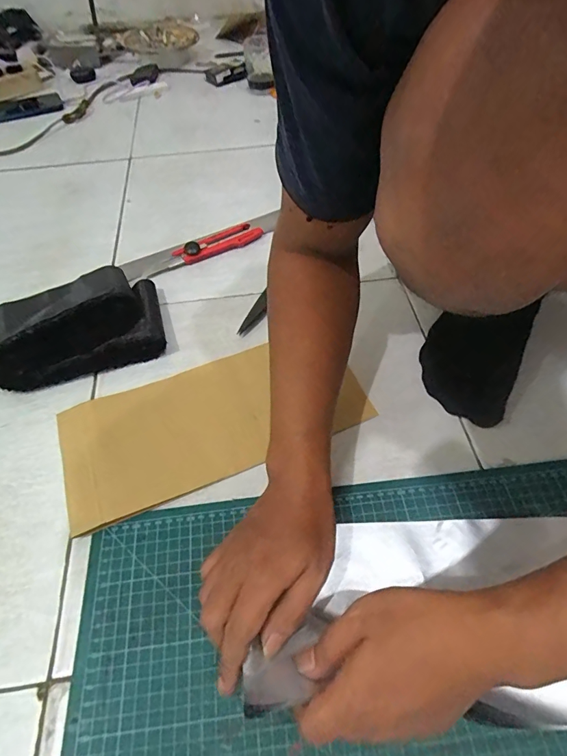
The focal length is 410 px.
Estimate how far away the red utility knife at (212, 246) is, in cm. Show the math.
Edge pixels: (173, 258), (262, 229)
Real size across the line of sight ≈ 13.7 cm
Size in pixels = √((262 - 173)² + (258 - 229)²) = 94 px
Distance = focal length × real size / size in pixels = 410 × 13.7 / 94 = 59.8 cm
